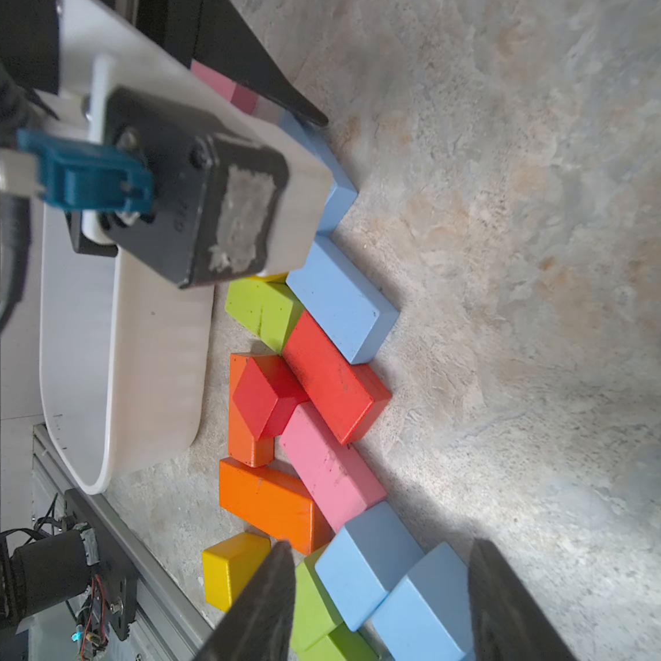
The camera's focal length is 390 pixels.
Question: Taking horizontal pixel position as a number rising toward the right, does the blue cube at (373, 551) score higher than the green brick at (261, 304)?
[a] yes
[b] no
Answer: [a]

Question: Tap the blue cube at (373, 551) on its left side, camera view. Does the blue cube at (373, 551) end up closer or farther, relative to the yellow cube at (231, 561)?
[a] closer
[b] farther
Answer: [b]

